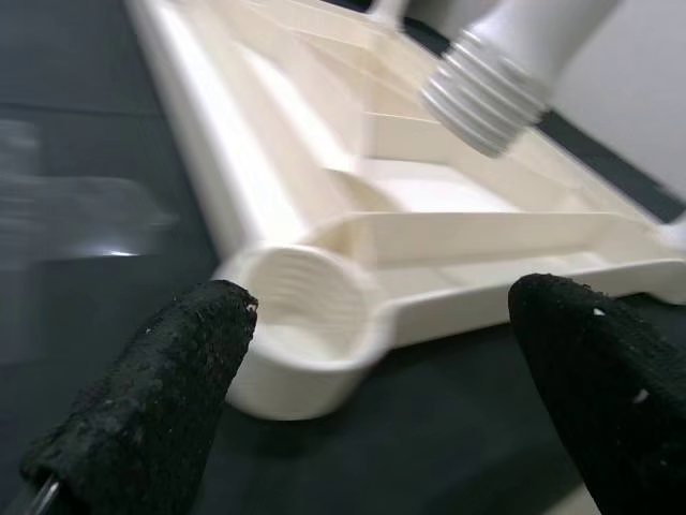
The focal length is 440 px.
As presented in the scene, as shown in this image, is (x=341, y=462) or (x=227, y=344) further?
(x=341, y=462)

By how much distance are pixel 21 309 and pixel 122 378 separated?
0.156m

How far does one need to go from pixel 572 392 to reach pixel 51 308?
0.647ft

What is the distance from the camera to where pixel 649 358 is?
0.207 ft

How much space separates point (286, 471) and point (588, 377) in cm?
12.9

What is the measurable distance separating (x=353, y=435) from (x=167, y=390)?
139mm

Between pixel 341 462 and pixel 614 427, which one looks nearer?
pixel 614 427

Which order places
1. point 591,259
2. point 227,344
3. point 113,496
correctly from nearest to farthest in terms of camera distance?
point 113,496, point 227,344, point 591,259

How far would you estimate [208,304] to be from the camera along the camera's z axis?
7.8 centimetres

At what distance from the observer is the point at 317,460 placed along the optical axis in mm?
172

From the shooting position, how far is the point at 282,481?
0.531 feet

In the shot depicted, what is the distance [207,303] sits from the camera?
79 millimetres

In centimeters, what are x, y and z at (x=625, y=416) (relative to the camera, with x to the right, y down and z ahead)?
(4.1, 2.3, 6.2)

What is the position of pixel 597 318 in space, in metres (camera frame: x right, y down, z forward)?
(0.042, 0.010, 0.072)

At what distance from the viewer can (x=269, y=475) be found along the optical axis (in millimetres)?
162

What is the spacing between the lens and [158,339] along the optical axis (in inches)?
2.68

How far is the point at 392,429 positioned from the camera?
195 mm

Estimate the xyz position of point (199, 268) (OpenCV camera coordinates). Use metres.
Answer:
(-0.076, 0.004, 0.224)

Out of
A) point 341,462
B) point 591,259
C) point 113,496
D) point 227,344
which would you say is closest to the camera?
point 113,496

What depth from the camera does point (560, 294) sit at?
0.083m

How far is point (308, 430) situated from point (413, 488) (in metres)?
0.050

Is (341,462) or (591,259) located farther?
(591,259)
